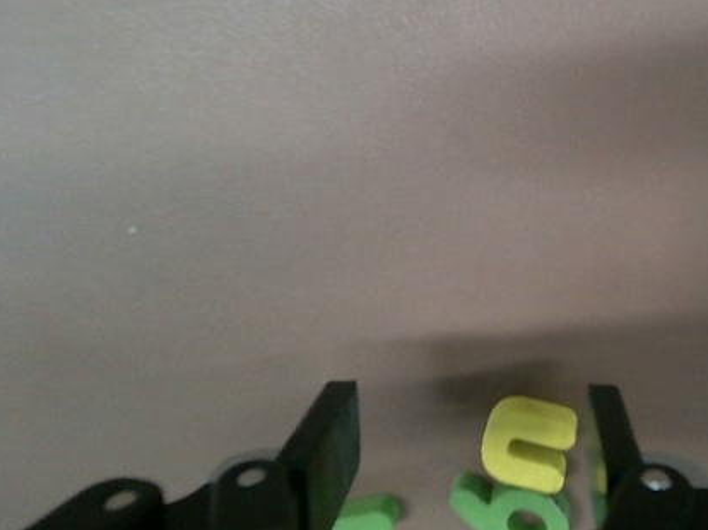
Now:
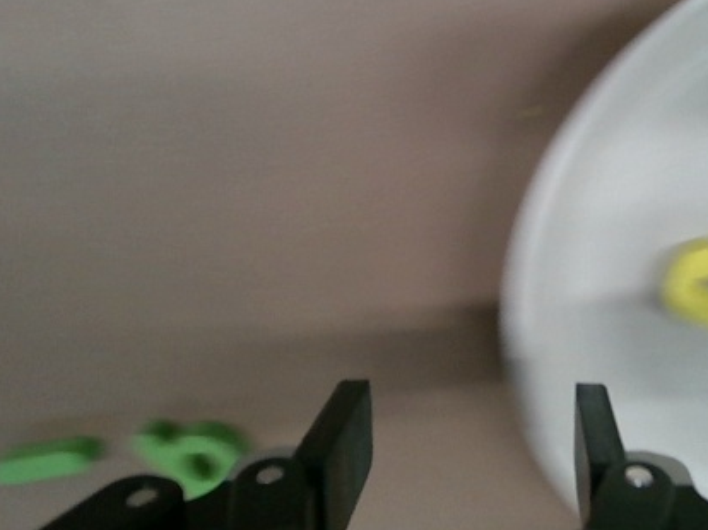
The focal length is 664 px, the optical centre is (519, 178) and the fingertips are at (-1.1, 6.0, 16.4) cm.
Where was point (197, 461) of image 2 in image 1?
[514, 517]
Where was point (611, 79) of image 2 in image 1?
out of view
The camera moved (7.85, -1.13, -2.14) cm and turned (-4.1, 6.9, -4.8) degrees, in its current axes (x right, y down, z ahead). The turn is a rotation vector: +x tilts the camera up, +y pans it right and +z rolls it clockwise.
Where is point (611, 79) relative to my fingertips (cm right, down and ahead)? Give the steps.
Same point in image 1: out of view, so can't triangulate
Estimated depth ≈ 15.3 cm
Right of the camera = (x − centre x) × depth ÷ focal length = (611 − 519) × 15.3 ÷ 664 = 2.1 cm
Down from the camera = (y − centre y) × depth ÷ focal length = (79 − 178) × 15.3 ÷ 664 = -2.3 cm
From the fingertips = (right, down, depth) − fingertips = (2.1, -2.3, 15.3) − (-1.1, 6.0, 16.4) = (3.2, -8.3, -1.1) cm
Is that point where the fingertips would close? no
